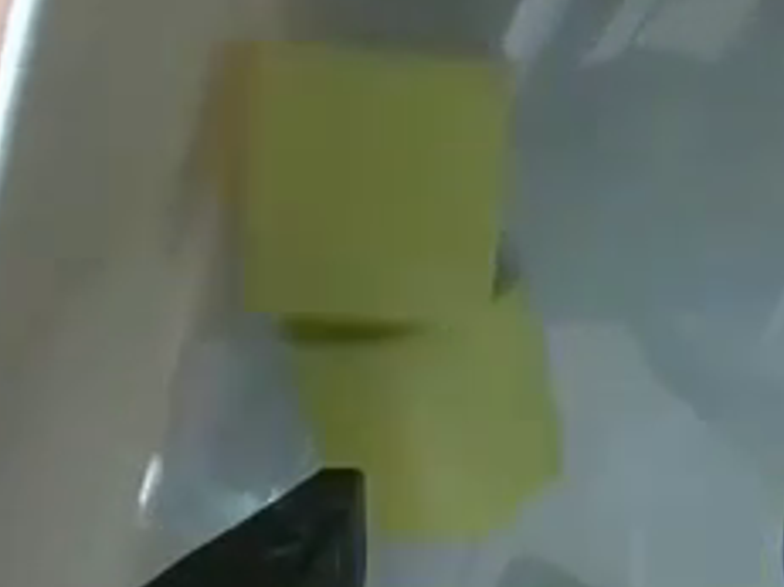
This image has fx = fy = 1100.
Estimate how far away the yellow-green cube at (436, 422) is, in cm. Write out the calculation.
True span ≈ 3.1 cm
Edges: (321, 447), (551, 399)
Span in the image = sqrt((551 - 321)^2 + (447 - 399)^2) = 235 px
Distance = focal length * true span / span in the image = 1100 * 3.1 / 235 = 14.5 cm
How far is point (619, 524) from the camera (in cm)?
17.5
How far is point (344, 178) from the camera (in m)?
0.124
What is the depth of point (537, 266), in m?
0.163
